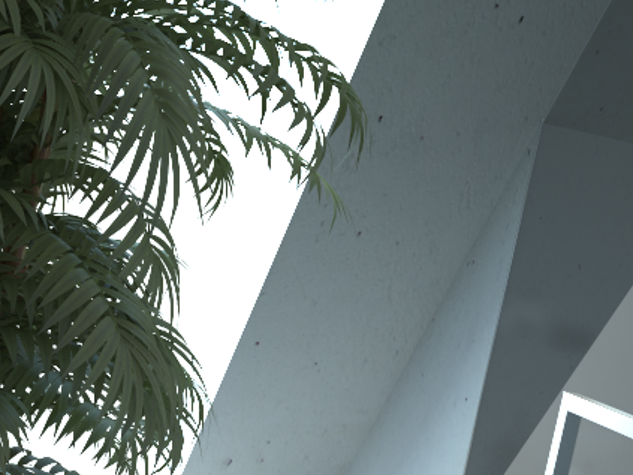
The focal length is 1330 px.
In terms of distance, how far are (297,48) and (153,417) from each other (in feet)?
1.89

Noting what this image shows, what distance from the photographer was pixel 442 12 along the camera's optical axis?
8.88ft

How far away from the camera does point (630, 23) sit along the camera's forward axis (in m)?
2.63

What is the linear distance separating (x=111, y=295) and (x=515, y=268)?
5.05 ft

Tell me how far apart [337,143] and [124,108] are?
1561mm

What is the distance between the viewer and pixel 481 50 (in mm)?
2774

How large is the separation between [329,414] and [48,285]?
6.85 ft

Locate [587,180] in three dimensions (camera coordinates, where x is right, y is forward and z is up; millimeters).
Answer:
(533, 2666, 110)

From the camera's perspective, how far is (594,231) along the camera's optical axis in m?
2.60

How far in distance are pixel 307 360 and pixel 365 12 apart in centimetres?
95

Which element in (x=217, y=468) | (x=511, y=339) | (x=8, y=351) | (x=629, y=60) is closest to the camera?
(x=8, y=351)

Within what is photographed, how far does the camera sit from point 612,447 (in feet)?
7.80

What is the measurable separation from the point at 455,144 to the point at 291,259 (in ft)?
1.54

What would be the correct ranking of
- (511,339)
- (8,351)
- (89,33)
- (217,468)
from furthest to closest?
(217,468) → (511,339) → (8,351) → (89,33)

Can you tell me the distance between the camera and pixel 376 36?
8.94ft

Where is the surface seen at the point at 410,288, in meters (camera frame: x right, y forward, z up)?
(0.22, 3.19, -0.12)

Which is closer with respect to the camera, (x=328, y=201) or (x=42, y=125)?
(x=42, y=125)

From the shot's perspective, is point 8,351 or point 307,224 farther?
point 307,224

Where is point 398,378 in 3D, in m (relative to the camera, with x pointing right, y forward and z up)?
(0.21, 3.39, -0.36)

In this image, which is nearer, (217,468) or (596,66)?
(596,66)

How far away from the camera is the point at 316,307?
3196mm

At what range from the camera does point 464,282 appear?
3.12m

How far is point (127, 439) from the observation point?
5.13 ft
